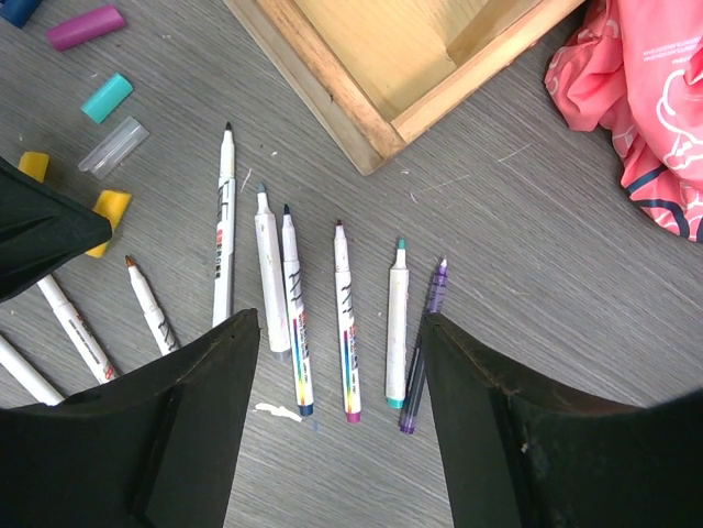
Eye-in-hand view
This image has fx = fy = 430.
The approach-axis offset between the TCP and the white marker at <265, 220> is 111mm.
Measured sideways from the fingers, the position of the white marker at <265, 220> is 47mm to the left.
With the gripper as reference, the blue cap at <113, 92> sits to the left.
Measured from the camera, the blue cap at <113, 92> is 248mm away.
